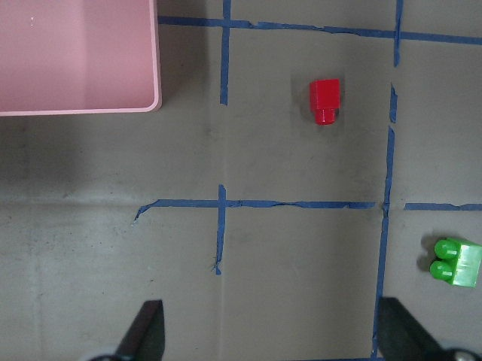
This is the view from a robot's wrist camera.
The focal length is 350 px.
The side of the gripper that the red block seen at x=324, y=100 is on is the right.
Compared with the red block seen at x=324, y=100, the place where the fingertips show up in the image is lower.
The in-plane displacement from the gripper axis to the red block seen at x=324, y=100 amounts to 9.2 cm to the right and 12.8 cm up.
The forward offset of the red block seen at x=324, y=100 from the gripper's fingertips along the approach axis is 30.5 cm.
